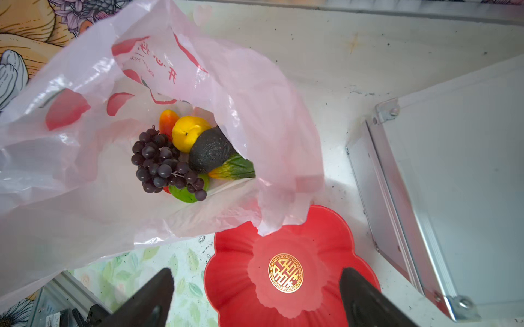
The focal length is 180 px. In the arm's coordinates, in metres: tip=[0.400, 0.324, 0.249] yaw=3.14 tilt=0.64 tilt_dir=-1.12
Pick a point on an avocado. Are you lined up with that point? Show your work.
Avocado: at (211, 150)
Spot straight below the gripper: (300, 216)
Offset right in the image ≈ -0.126 m
Offset up in the image ≈ 0.098 m
Image right, in the arm's axes = (cos(yaw), sin(yaw)) = (cos(3.14), sin(3.14)) = (-1.000, 0.002)
Image up, in the arm's axes = (-sin(yaw), cos(yaw)) = (-0.002, -1.000)
Move = offset right × image right + offset up × image up = -0.126 × (-1.000, 0.002) + 0.098 × (-0.002, -1.000) = (0.126, -0.098) m
Goal = tip + move = (0.400, 0.324) + (0.126, -0.098) = (0.526, 0.226) m
Length of the move = √(0.126² + (-0.098)²) = 0.160 m
Lined up (within 0.02 m)? 0.160 ≥ 0.02, so no
